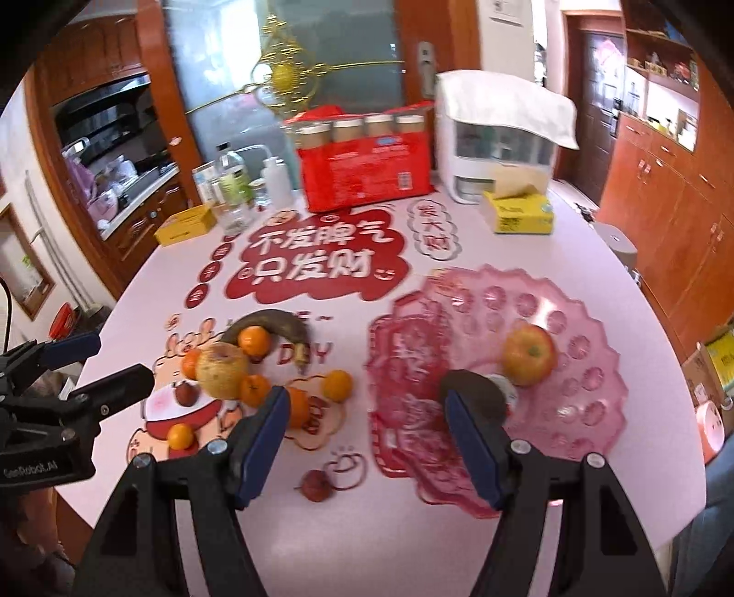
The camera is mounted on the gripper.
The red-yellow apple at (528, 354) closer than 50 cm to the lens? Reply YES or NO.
YES

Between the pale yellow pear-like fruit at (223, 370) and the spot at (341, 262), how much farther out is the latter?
about 18 cm

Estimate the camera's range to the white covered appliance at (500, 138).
about 44 cm

